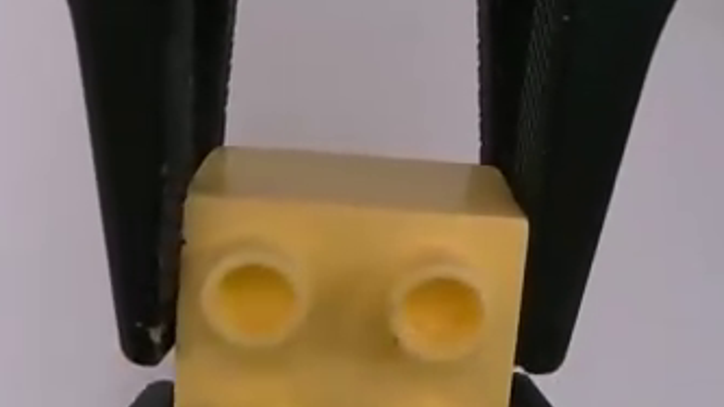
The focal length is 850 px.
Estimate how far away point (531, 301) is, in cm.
7.8
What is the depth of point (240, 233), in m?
0.074
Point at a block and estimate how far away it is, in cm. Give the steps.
Pixel: (351, 362)
Opposite edges: (176, 345), (509, 379)
Apparent size = √((509 − 176)² + (379 − 345)²) = 335 px
Actual size ≈ 3.0 cm
Distance = focal length × actual size ÷ apparent size = 850 × 3.0 ÷ 335 = 7.6 cm
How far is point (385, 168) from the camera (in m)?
0.085
